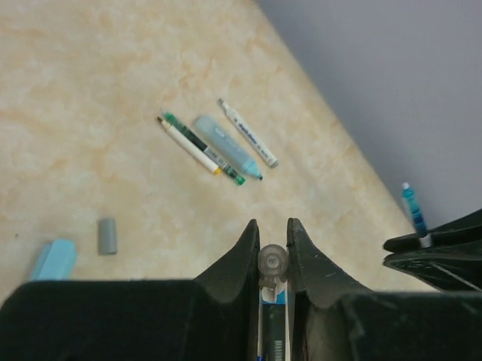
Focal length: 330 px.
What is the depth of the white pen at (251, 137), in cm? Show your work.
Physical size ≈ 11.2 cm
Opposite edges: (218, 99), (276, 166)
Size in pixels = √((276 − 218)² + (166 − 99)²) = 89 px
Distance = focal length × physical size / size in pixels = 330 × 11.2 / 89 = 41.5 cm
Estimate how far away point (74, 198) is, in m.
0.282
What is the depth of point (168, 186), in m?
0.339
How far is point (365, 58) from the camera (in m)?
0.566
